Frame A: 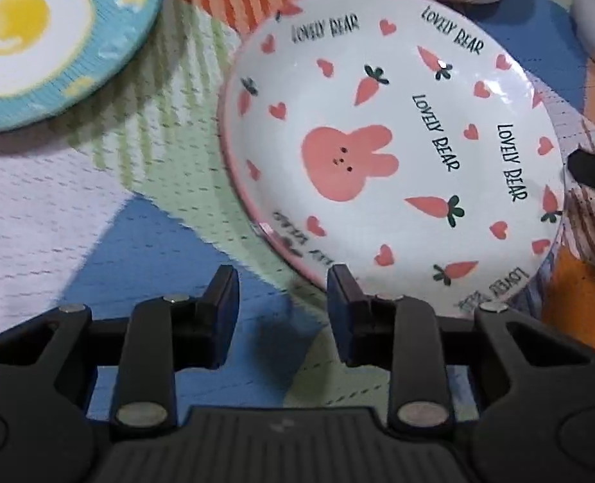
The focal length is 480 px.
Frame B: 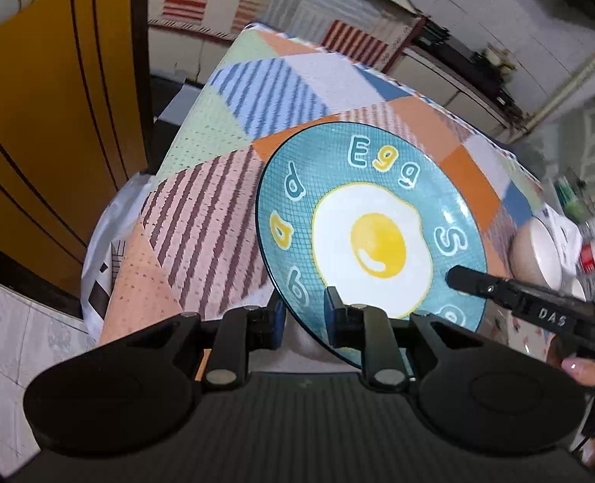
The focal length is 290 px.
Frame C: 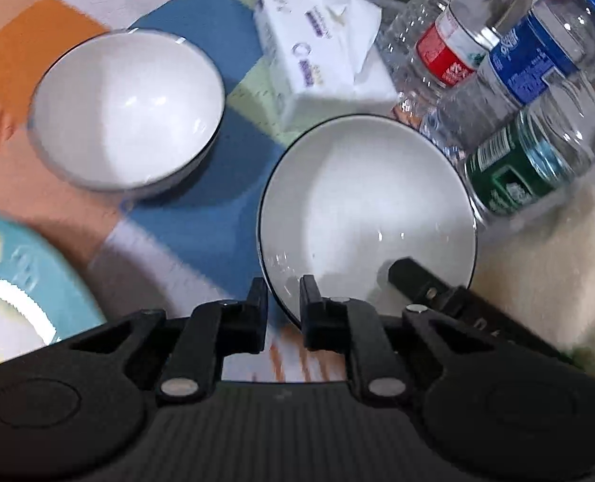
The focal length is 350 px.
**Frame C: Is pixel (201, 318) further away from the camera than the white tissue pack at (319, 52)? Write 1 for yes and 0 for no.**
0

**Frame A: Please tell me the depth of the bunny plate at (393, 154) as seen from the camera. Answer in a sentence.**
The image puts the bunny plate at (393, 154) at a depth of 25.5 cm.

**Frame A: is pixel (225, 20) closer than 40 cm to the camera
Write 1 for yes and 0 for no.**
1

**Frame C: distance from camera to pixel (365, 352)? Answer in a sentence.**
The camera is separated from pixel (365, 352) by 7.7 cm.

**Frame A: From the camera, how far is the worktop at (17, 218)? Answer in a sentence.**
The worktop at (17, 218) sits 21.7 cm from the camera.

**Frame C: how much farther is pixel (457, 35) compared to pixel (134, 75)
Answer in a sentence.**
How much farther pixel (457, 35) is than pixel (134, 75) from the camera: 3.5 cm.

